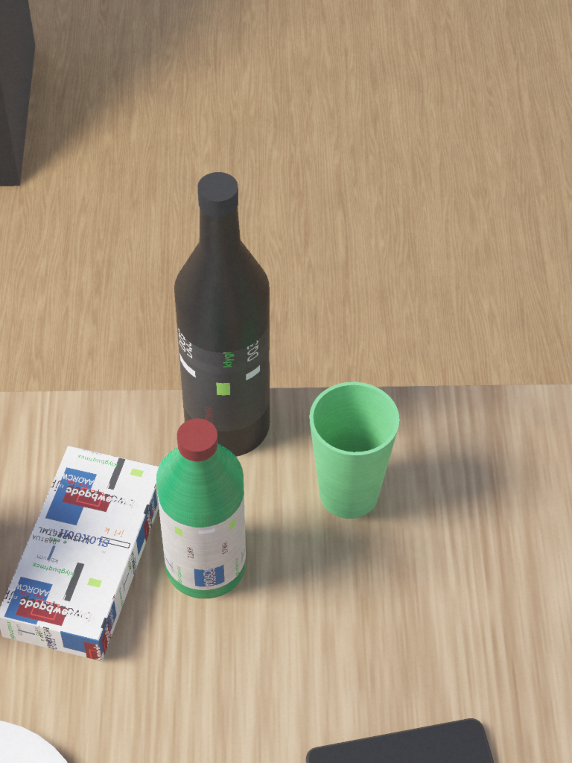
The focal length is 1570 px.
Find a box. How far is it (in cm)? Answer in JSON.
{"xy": [82, 554], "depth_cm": 127.8}
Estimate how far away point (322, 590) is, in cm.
130.1
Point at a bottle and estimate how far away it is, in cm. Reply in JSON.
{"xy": [202, 513], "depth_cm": 119.0}
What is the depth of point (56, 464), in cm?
137.4
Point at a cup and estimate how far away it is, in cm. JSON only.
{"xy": [353, 431], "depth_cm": 133.0}
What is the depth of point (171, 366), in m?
2.268
